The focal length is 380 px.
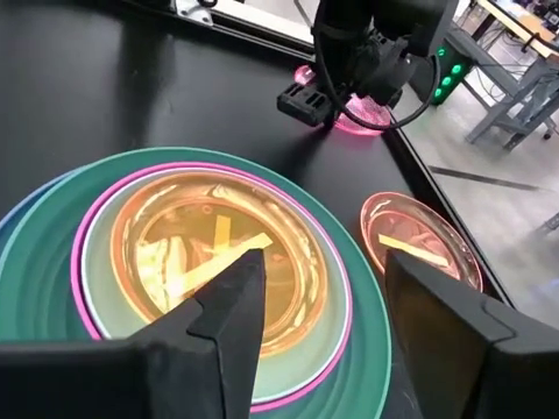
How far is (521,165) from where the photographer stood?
9.719ft

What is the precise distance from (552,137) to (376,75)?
172.63 inches

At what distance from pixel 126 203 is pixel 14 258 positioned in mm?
72

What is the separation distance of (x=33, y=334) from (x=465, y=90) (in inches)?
152.93

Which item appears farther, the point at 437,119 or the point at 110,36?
the point at 437,119

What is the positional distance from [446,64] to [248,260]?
3.184m

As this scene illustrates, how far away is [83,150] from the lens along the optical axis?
1.034 feet

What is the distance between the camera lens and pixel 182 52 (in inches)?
18.76

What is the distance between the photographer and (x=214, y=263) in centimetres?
27.3

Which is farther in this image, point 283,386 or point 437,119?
point 437,119

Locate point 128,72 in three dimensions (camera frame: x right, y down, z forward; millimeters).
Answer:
(-162, -147, 406)

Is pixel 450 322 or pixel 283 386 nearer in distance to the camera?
pixel 450 322

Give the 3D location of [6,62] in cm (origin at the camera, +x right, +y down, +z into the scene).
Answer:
(-24.7, -13.3, 34.1)

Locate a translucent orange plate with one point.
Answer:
(218, 265)

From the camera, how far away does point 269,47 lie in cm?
56.0

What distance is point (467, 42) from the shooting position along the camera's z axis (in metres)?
2.801

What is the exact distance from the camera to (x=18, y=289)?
20.0 centimetres

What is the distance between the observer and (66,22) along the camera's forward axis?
0.417m
